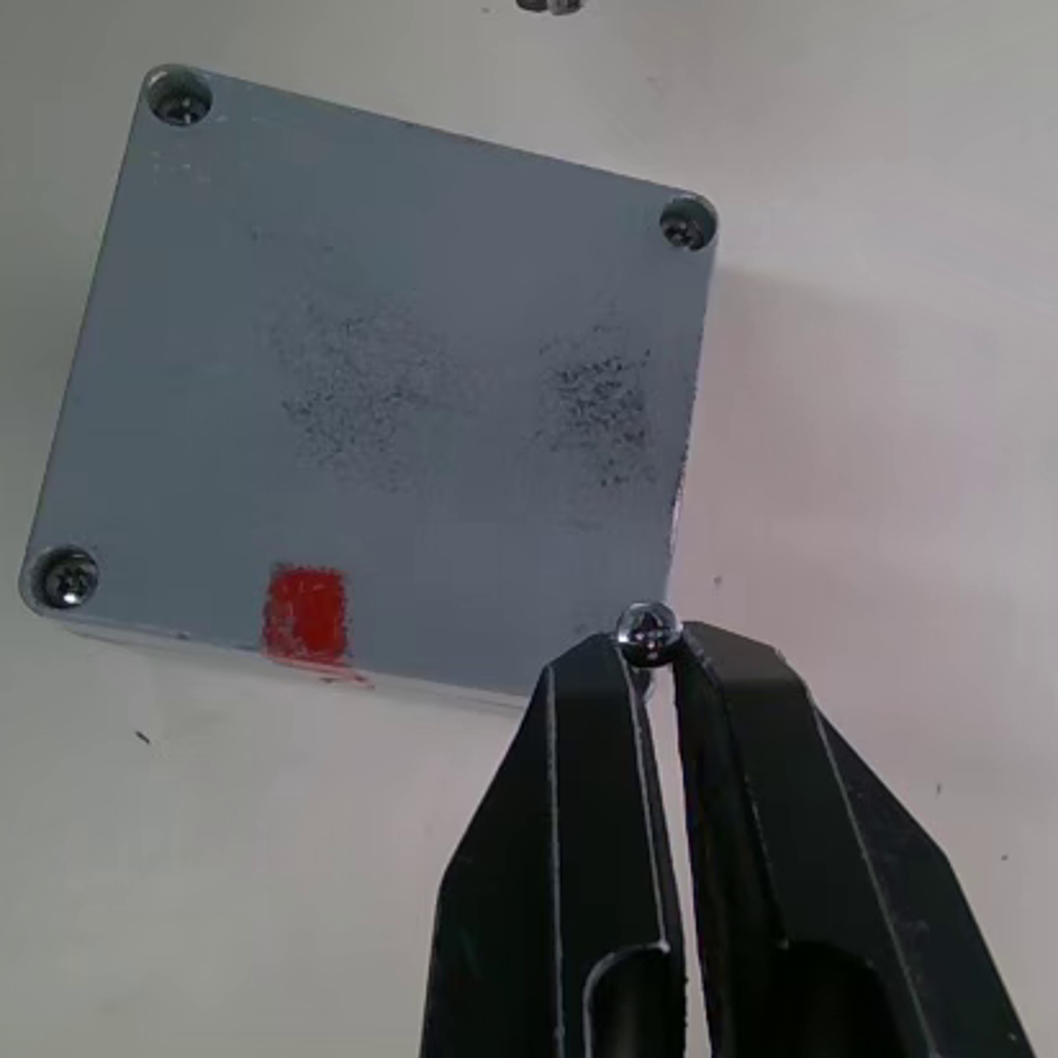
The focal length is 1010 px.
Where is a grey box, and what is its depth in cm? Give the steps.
Pixel: (371, 437)
Endpoints: (82, 336), (678, 483)
Apparent size = √((678 − 82)² + (483 − 336)²) = 614 px
True size ≈ 7.7 cm
Distance = focal length × true size ÷ apparent size = 1010 × 7.7 ÷ 614 = 12.7 cm
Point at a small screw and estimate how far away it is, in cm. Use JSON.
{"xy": [645, 630], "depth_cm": 10.4}
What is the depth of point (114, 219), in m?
0.127
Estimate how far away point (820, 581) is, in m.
0.187
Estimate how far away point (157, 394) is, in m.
0.124
